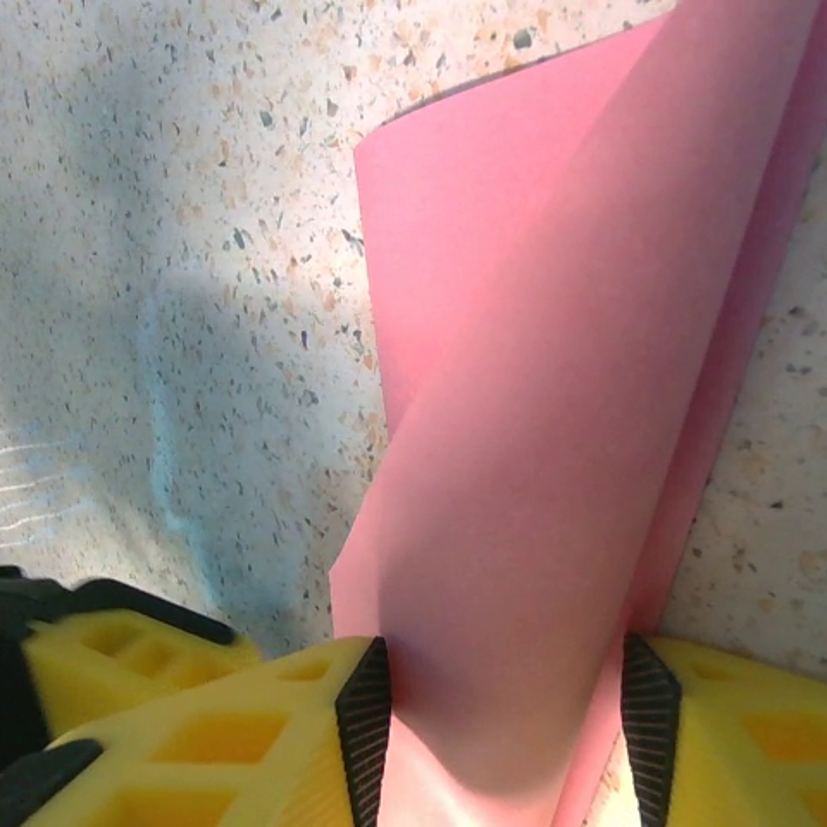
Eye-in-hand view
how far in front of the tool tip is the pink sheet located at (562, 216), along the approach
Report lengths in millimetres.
14 millimetres.
